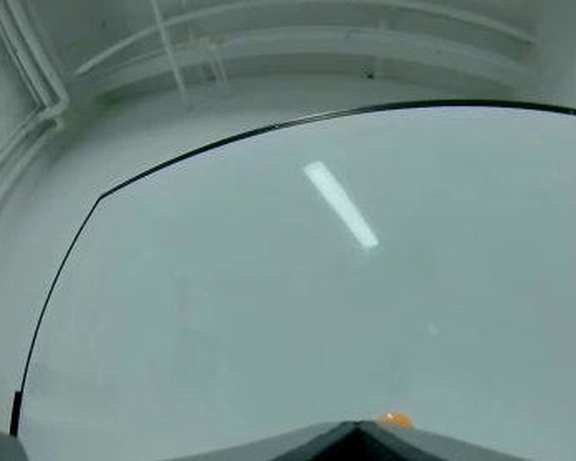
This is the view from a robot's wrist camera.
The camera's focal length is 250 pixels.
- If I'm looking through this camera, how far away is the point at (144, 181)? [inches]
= 22.8
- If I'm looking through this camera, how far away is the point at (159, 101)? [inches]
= 86.8
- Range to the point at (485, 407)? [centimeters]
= 9.7
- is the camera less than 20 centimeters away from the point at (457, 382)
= yes
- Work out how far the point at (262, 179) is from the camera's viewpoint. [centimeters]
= 35.1
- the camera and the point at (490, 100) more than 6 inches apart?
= yes
